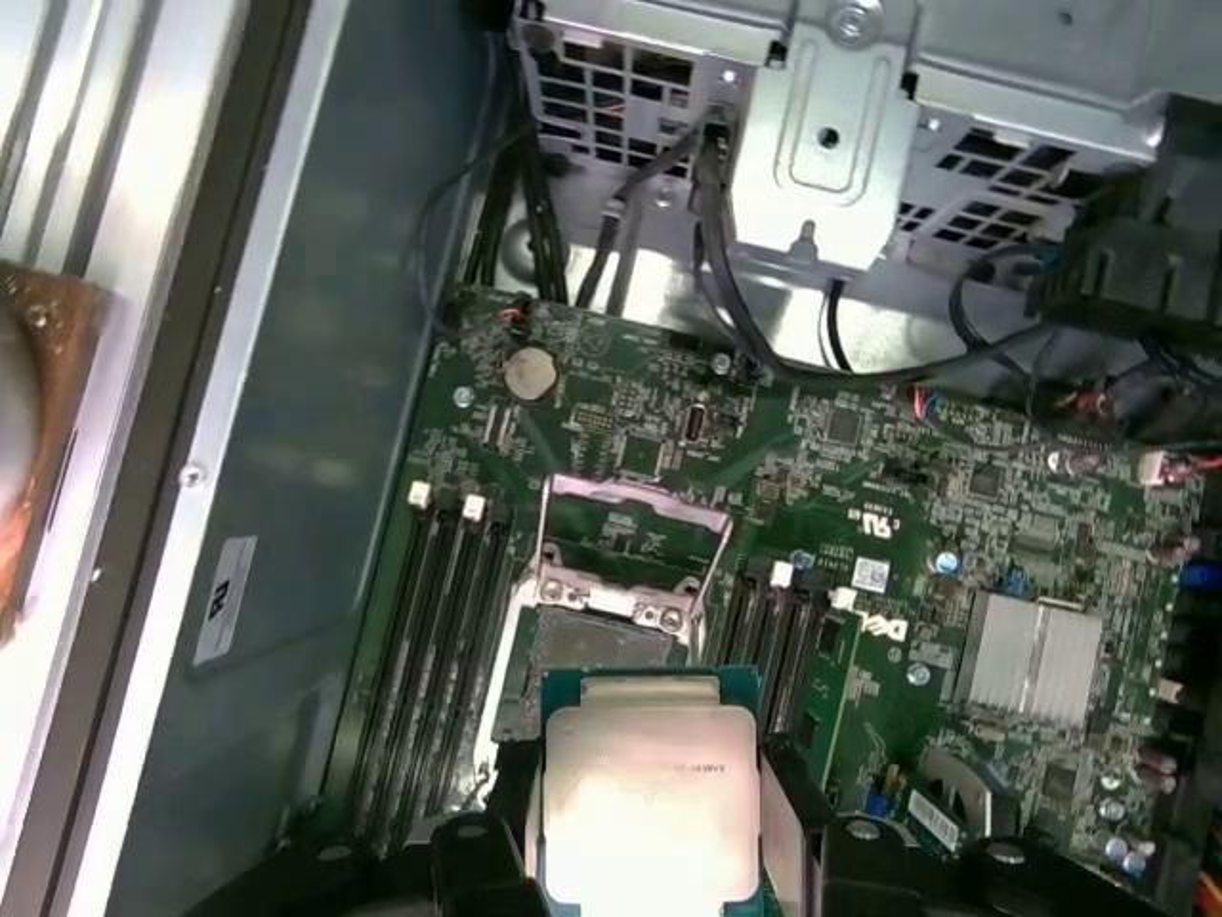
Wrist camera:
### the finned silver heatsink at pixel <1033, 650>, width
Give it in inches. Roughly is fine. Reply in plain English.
Just about 2 inches.

